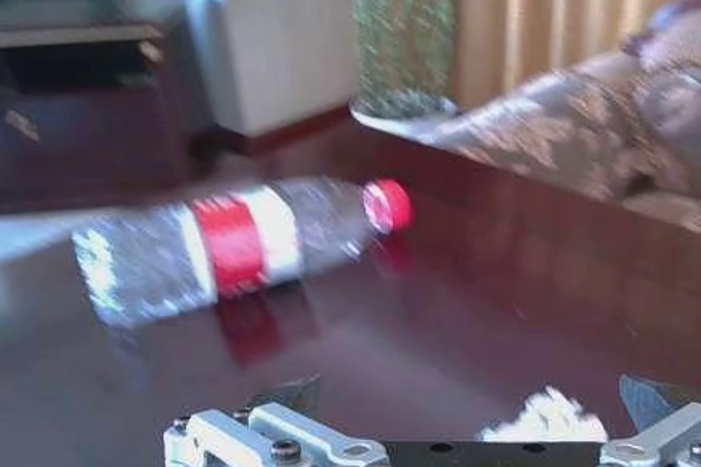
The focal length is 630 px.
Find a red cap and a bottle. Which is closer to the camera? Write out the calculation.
Red cap: pixel (387, 199), depth ≈ 44.2 cm
Bottle: pixel (169, 259), depth ≈ 36.6 cm
Compare the depths: 36.6 < 44.2
Closer to the camera: bottle
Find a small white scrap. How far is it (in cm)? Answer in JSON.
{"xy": [551, 416], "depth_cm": 31.6}
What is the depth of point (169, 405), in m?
0.334
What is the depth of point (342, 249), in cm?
42.3
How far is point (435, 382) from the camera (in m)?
0.341
